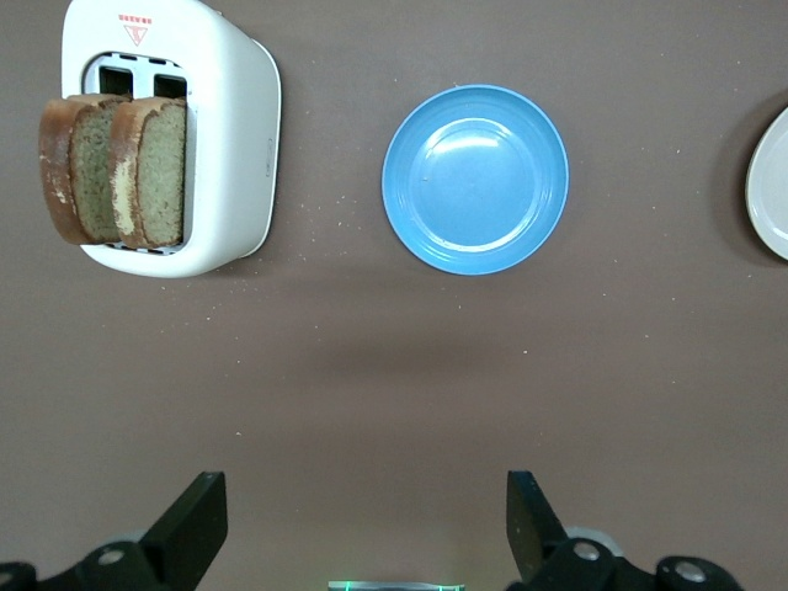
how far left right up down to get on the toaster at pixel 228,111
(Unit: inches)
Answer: 4.9 in left, 7.6 in up
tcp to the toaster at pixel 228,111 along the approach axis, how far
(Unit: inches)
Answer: 9.0 in
